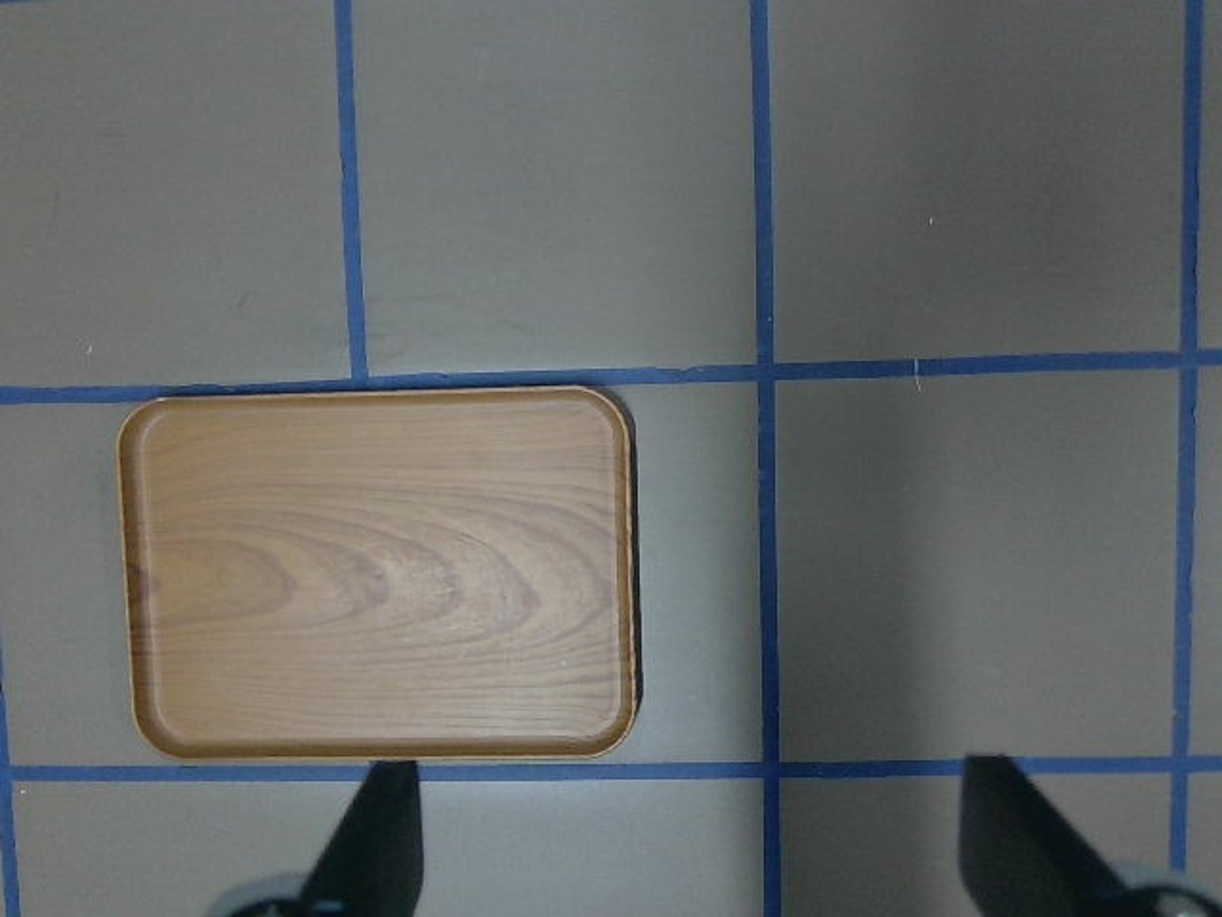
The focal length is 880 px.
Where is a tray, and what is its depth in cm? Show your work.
Pixel: (373, 575)
Edge pixels: (127, 583), (637, 571)
Span in the image = sqrt((637 - 127)^2 + (583 - 571)^2) = 510 px
True span: about 31.5 cm
Depth = focal length * true span / span in the image = 880 * 31.5 / 510 = 54.4 cm
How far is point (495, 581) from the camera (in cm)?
53.5
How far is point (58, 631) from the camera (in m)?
0.551
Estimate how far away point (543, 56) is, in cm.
51.5
